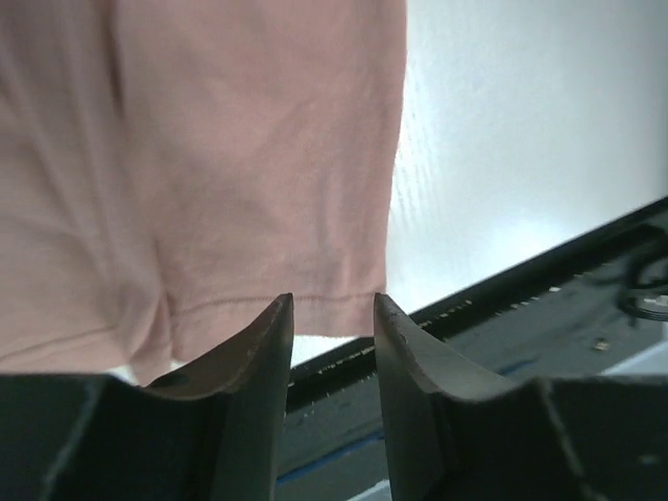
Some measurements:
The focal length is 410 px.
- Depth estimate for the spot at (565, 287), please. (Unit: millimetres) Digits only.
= 288
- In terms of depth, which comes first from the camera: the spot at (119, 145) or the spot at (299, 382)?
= spot at (119, 145)
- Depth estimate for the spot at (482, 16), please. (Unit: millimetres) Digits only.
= 190
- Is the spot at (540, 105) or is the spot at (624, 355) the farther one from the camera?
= spot at (624, 355)
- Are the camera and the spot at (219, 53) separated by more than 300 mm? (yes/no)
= No
